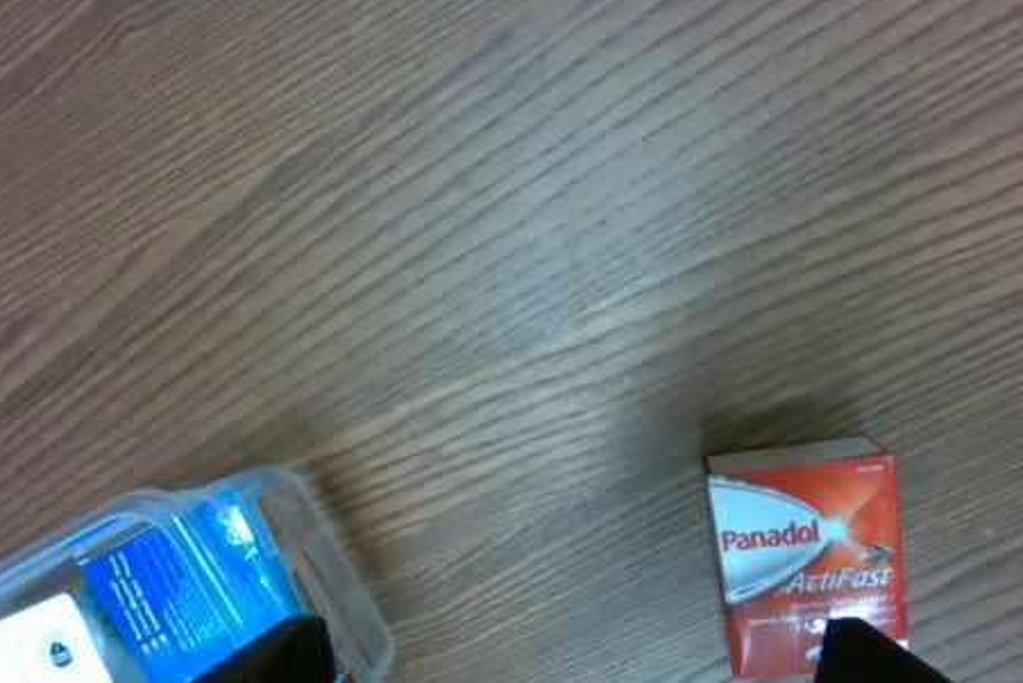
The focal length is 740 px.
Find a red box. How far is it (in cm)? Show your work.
Location: (804, 498)
Edge pixels: (719, 569), (899, 547)
Size in pixels = √((899 - 719)² + (569 - 547)²) = 181 px
Real size ≈ 6.9 cm
Distance from the camera = focal length × real size / size in pixels = 740 × 6.9 / 181 = 28.2 cm
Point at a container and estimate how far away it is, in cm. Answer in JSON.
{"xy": [123, 604], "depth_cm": 32.0}
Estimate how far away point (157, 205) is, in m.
0.334
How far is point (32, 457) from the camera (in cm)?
36.0
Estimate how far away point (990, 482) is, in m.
0.305
